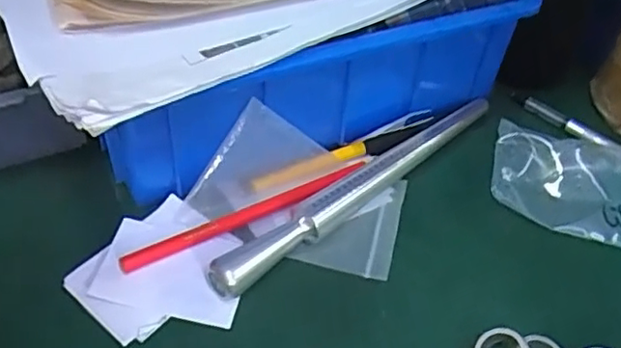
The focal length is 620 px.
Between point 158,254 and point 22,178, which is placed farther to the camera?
point 22,178

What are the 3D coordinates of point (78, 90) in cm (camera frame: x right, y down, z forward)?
(-10.8, -3.9, 29.1)

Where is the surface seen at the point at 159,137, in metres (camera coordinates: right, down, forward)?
(-0.088, -0.021, 0.362)

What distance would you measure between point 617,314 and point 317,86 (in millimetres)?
211

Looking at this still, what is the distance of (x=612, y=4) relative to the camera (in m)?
0.454

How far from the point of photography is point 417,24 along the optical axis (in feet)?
1.190

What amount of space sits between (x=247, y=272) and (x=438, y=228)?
11.9 centimetres

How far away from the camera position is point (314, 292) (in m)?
0.331

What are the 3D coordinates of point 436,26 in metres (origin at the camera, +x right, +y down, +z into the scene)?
(0.075, -0.089, 0.368)

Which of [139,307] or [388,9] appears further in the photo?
[388,9]

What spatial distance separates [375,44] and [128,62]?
135 mm

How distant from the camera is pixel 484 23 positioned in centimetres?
38.5

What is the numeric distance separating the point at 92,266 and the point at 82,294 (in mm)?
16

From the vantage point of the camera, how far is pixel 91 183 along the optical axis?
14.75 inches

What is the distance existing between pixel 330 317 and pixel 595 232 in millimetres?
171

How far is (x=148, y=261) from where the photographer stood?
0.328 meters

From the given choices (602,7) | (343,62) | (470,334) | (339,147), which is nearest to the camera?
(470,334)

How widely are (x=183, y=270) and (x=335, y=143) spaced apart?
13.2 cm

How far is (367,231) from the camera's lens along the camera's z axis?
357 mm

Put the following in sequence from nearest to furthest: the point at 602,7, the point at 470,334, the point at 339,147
the point at 470,334
the point at 339,147
the point at 602,7

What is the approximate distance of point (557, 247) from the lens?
36.0cm

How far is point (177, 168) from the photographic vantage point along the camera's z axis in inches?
14.03
